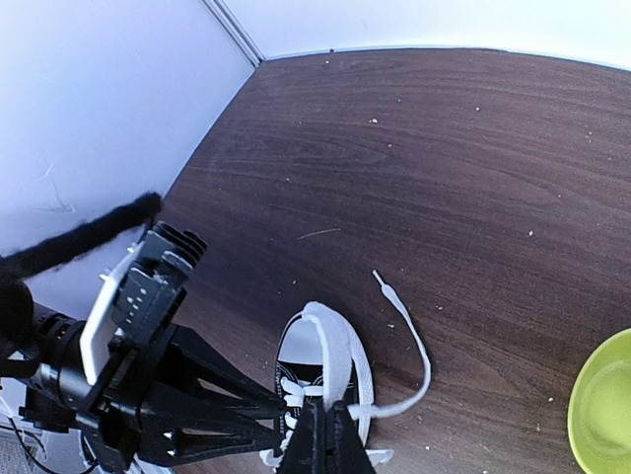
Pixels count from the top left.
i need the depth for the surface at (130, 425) Approx. 12.8 centimeters.
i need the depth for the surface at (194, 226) Approx. 50.0 centimeters.
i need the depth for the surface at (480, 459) Approx. 20.6 centimeters.
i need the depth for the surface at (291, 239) Approx. 39.8 centimeters.
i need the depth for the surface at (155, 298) Approx. 11.8 centimeters.
